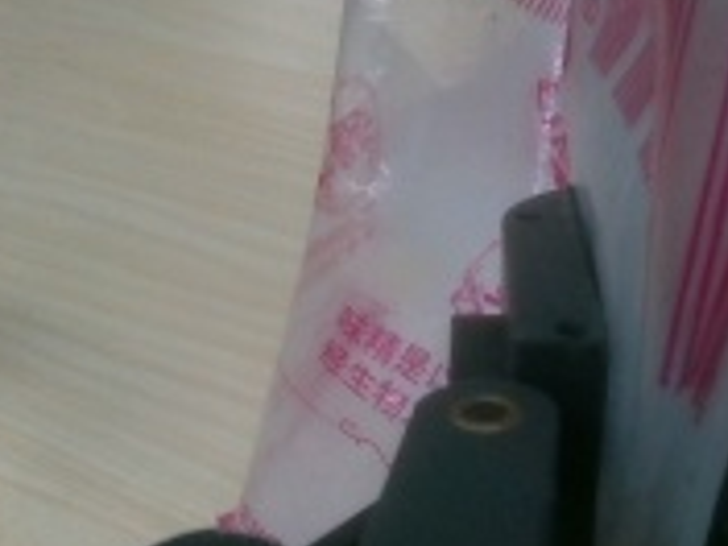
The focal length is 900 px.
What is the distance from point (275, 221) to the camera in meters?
0.34

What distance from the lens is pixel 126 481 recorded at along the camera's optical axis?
0.854 ft

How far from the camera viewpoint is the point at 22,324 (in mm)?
318

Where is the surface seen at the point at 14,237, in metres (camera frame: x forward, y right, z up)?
(0.355, -0.128, 0.014)

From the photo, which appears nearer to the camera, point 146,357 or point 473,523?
point 473,523

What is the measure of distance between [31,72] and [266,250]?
0.20 metres

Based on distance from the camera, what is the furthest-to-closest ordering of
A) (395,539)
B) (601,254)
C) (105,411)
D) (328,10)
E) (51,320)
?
(328,10)
(51,320)
(105,411)
(601,254)
(395,539)

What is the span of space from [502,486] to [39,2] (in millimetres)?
523

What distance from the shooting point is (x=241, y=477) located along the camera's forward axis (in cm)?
25.4

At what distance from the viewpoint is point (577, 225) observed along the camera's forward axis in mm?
97

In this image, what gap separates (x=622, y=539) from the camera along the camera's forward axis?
76 mm

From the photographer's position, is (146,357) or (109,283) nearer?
(146,357)

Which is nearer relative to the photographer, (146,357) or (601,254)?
(601,254)

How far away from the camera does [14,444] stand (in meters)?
0.28

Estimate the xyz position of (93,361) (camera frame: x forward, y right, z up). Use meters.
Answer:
(0.298, -0.083, -0.027)

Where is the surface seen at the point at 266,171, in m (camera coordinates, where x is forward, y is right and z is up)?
(0.361, -0.037, 0.040)

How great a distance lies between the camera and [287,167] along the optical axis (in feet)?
1.19

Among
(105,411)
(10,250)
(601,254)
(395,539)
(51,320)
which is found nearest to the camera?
(395,539)

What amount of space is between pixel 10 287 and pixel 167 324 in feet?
0.21

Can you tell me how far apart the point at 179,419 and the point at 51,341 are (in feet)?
0.20

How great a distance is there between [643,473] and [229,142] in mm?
328

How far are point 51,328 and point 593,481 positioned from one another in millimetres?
263

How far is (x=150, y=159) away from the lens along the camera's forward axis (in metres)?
0.38
